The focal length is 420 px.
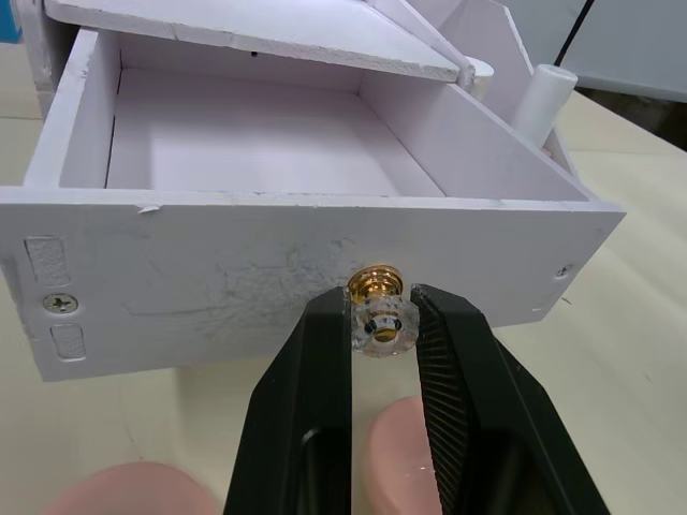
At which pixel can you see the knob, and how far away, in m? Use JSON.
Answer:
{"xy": [377, 307], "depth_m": 0.095}

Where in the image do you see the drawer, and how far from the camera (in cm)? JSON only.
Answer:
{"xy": [268, 205], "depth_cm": 8.3}

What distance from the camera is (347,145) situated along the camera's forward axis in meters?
0.199

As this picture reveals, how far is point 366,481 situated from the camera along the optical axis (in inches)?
6.13

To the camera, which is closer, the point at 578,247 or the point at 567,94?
the point at 578,247

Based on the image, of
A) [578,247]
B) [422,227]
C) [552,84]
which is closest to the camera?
[422,227]

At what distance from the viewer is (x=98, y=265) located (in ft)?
0.261

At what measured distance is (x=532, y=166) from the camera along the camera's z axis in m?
0.136

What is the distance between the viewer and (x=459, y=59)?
0.189 m

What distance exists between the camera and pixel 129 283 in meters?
0.084

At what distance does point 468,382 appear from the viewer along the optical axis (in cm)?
6.7

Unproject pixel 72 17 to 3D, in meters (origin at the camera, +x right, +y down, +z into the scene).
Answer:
(-0.081, -0.072, 0.126)

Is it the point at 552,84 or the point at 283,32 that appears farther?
the point at 552,84

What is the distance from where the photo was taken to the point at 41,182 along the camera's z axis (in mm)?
77

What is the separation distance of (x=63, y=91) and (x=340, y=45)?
0.104 m

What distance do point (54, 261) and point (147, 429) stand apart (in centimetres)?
10.3

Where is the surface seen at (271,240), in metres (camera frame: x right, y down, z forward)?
(-0.015, -0.003, 0.089)

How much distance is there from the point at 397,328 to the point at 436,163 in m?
0.113

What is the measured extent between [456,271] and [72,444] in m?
0.143
